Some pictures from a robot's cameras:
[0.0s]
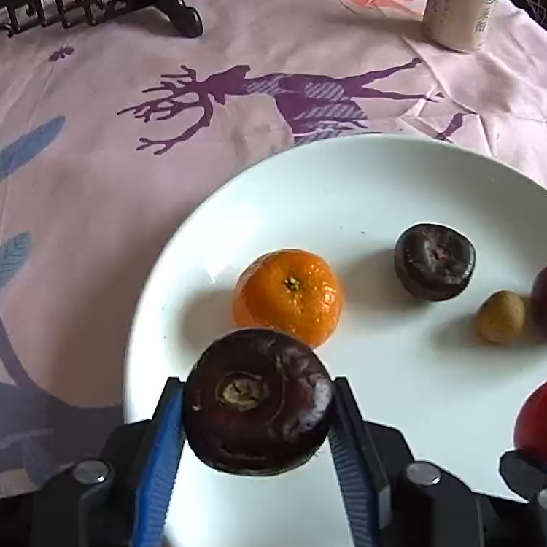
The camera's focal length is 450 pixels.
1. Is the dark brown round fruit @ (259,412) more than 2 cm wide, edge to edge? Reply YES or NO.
YES
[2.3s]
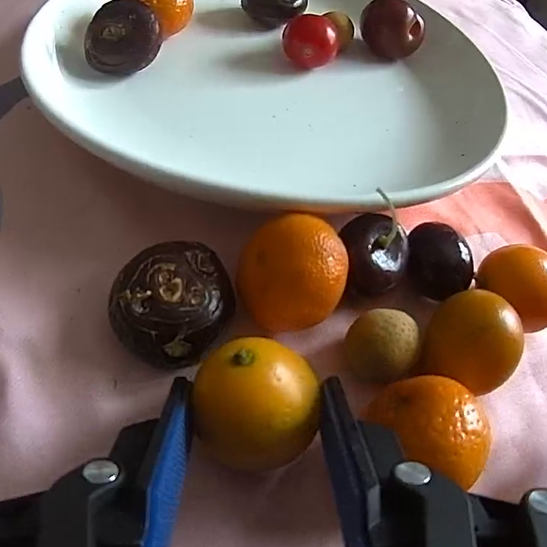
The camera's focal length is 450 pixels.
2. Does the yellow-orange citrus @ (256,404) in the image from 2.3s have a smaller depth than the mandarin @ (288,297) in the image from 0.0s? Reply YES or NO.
YES
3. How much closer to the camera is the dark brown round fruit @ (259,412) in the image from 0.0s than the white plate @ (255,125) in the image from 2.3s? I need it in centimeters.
9.1 cm
